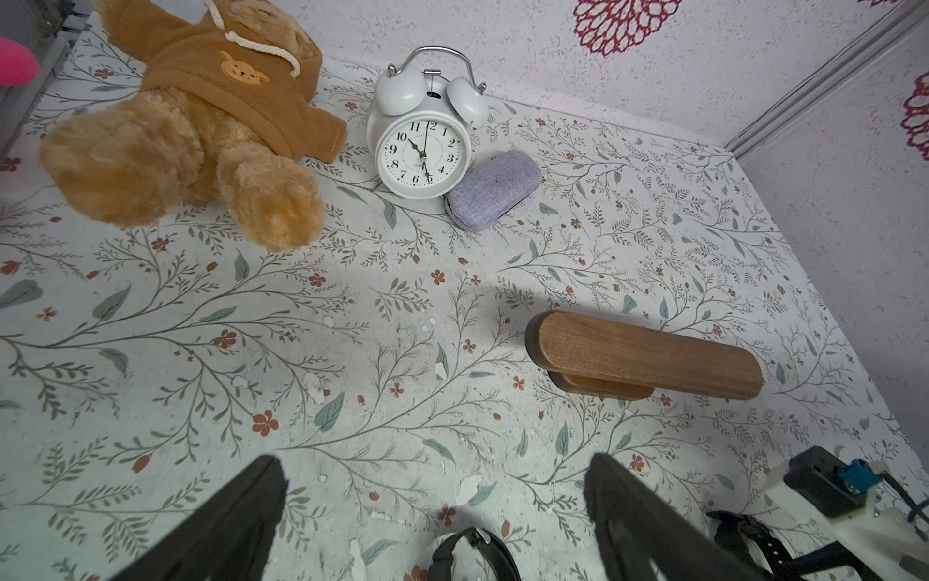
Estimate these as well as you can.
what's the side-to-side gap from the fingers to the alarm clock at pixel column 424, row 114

left by 1.6 cm

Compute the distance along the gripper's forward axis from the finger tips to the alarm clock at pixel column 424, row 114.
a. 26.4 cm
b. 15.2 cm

a

